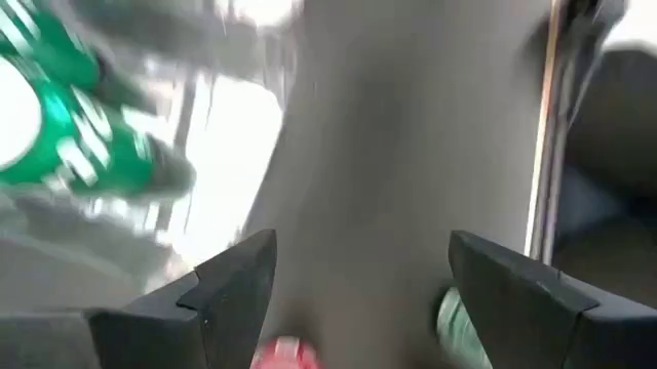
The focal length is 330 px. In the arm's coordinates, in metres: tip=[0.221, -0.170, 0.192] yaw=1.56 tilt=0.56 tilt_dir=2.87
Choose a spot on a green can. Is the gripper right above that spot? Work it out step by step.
Green can: pixel (74, 150)
Going straight down, the gripper lands at: (310, 250)
Gap right in the picture ~ -0.137 m
Gap up in the picture ~ 0.051 m
Picture right, in the arm's axes = (cos(yaw), sin(yaw)) = (cos(1.56), sin(1.56)) = (0.011, 1.000)
Picture up, in the arm's axes = (-sin(yaw), cos(yaw)) = (-1.000, 0.011)
Move = gap right * picture right + gap up * picture up = -0.137 * (0.011, 1.000) + 0.051 * (-1.000, 0.011) = (-0.053, -0.136) m
Goal = tip + move = (0.221, -0.170) + (-0.053, -0.136) = (0.168, -0.306) m
Length of the move = sqrt((-0.053)**2 + (-0.136)**2) = 0.146 m
Lined up (within 0.02 m)? 0.146 >= 0.02, so no
